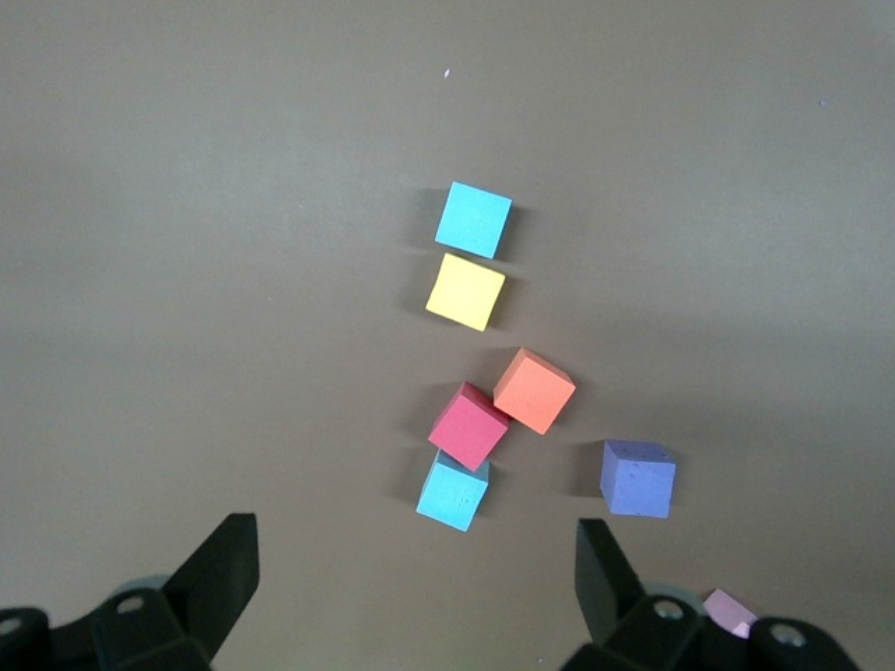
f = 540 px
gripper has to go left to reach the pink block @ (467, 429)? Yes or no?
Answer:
No
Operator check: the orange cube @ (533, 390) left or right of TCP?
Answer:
Right
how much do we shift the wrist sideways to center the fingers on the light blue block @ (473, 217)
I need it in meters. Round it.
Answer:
Right 0.03 m
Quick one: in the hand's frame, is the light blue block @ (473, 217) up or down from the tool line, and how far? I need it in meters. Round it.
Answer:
Up 0.15 m
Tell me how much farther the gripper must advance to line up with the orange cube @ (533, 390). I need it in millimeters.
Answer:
379 mm
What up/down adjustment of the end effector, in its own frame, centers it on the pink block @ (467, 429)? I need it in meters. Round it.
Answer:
Down 0.06 m
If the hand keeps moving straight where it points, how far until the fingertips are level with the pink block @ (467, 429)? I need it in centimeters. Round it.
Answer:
39 cm
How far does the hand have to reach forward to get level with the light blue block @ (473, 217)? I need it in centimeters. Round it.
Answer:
37 cm
